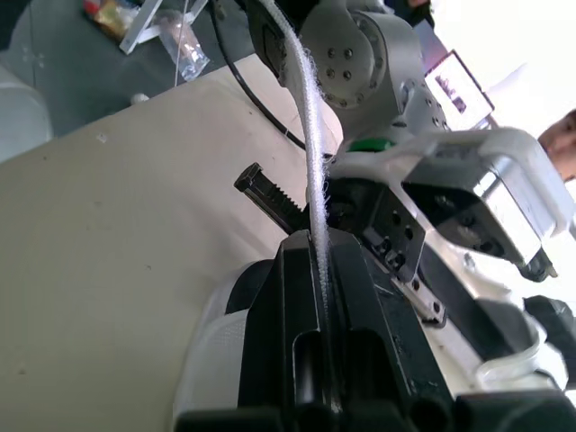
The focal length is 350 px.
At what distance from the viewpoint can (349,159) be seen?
17.4 centimetres

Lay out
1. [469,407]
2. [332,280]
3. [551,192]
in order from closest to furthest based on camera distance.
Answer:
[469,407] < [332,280] < [551,192]

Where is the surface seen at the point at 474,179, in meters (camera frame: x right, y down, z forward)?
(0.055, -0.012, 0.103)

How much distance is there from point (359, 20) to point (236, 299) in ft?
0.504

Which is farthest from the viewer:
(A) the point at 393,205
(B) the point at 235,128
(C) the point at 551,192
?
(B) the point at 235,128

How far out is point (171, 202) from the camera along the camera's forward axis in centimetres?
17.7

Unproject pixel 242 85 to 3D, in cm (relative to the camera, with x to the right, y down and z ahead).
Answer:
(-3.8, -10.7, 28.3)

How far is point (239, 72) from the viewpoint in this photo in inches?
11.81

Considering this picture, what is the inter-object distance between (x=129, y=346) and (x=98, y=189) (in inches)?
2.67

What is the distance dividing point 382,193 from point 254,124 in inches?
6.20

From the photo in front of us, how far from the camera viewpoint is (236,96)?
276 millimetres

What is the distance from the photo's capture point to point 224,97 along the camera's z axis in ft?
0.859

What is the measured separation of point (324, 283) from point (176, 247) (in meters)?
0.112

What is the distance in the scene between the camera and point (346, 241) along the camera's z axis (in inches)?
3.12

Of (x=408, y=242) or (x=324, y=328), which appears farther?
(x=408, y=242)

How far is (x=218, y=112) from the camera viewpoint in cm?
24.6

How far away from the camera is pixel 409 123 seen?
0.191 m

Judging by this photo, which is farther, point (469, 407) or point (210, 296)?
point (210, 296)

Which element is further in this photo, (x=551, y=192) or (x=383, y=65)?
(x=383, y=65)

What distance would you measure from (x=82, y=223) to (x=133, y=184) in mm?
33

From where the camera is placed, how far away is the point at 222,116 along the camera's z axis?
24.7cm

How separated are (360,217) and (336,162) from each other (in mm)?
43

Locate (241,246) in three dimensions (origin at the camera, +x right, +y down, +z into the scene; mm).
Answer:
(-27, 15, 197)
